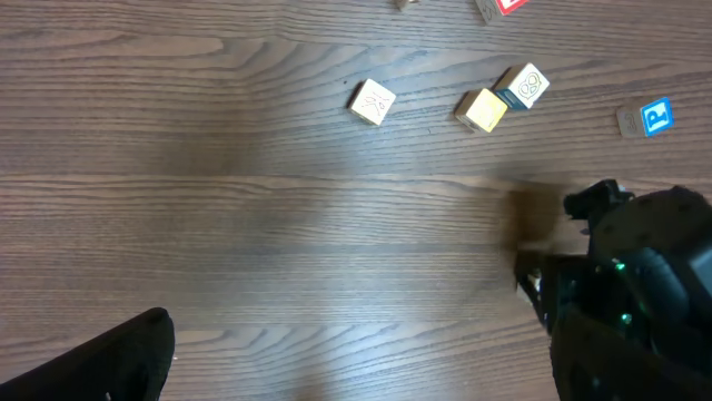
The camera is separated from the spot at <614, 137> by 38.1cm.
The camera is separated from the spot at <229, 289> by 36.4cm.
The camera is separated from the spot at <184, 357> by 37.4cm.
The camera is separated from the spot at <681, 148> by 39.3cm.
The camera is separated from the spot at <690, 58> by 37.3cm.
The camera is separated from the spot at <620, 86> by 37.0cm.
